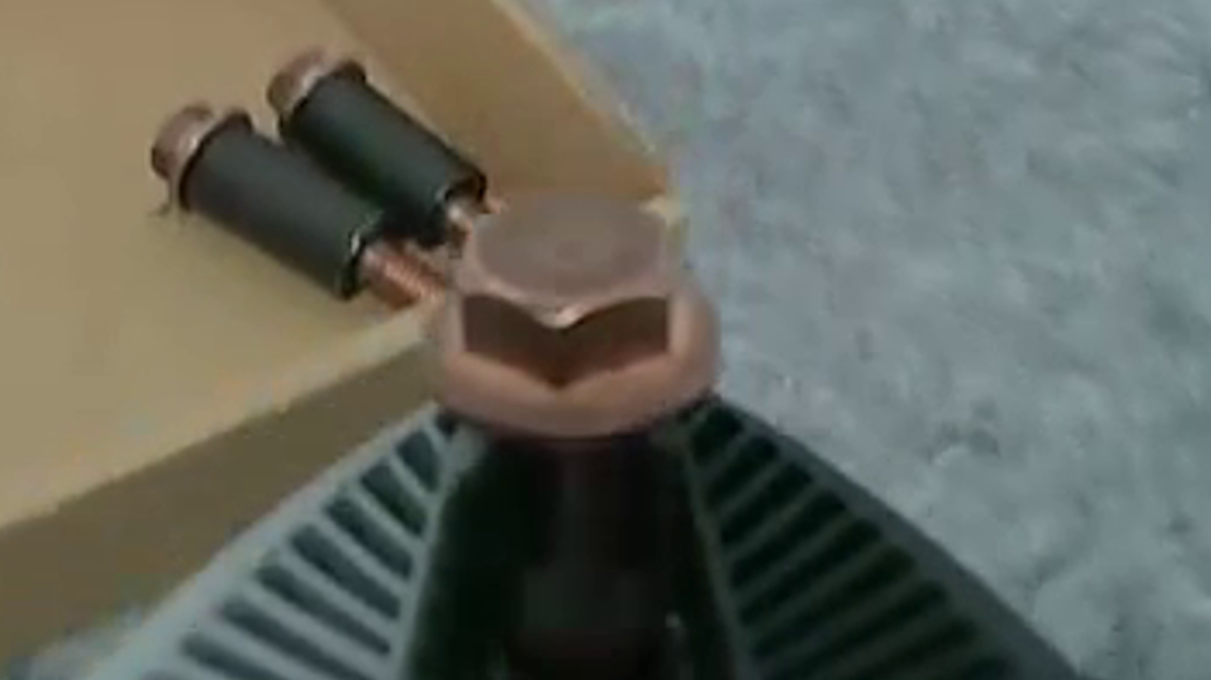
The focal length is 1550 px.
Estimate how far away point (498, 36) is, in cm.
28.5
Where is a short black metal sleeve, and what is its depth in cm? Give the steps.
Pixel: (250, 184)
Edge pixels: (196, 152), (364, 248)
Size in pixels = sqrt((364 - 196)^2 + (248 - 152)^2) = 193 px
True size ≈ 3.3 cm
Distance from the camera = focal length * true size / size in pixels = 1550 * 3.3 / 193 = 26.5 cm
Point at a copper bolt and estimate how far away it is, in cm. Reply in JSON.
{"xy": [570, 333], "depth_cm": 10.8}
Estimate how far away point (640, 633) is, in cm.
12.1
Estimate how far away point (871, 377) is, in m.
0.264
